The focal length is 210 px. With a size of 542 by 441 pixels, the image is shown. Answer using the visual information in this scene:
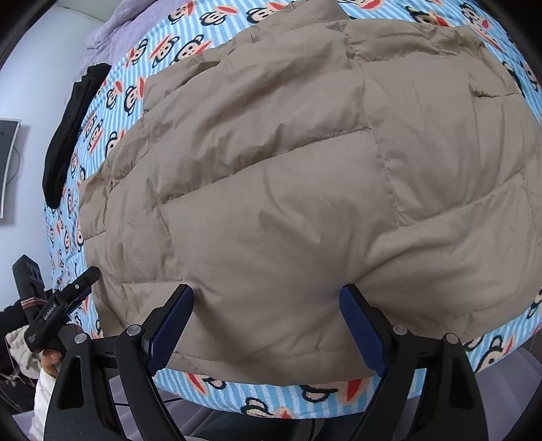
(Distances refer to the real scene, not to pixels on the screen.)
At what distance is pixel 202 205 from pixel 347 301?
91 millimetres

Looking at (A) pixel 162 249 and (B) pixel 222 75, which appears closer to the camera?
(B) pixel 222 75

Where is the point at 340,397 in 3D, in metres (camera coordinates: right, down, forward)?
(0.065, 0.143, 0.128)

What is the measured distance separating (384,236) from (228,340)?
108mm

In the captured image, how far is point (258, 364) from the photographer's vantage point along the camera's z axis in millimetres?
118

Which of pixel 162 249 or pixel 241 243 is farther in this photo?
pixel 162 249

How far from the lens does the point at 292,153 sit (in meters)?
0.09

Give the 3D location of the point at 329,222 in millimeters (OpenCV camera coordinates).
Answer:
(29, -4, 90)

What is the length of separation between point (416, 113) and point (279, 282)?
113 millimetres

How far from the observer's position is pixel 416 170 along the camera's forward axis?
0.250 feet

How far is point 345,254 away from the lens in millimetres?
89

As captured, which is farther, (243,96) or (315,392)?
(315,392)

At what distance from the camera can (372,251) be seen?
3.39 inches

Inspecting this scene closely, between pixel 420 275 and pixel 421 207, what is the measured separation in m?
0.03

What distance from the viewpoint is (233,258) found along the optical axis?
0.11m

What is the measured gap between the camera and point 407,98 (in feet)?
0.24

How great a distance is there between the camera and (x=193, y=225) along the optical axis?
0.375ft

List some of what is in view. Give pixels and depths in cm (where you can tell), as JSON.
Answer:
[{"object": "black garment", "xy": [66, 135]}, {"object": "tan quilted jacket", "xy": [288, 189], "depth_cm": 9.5}, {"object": "wall panel", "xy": [6, 166]}]
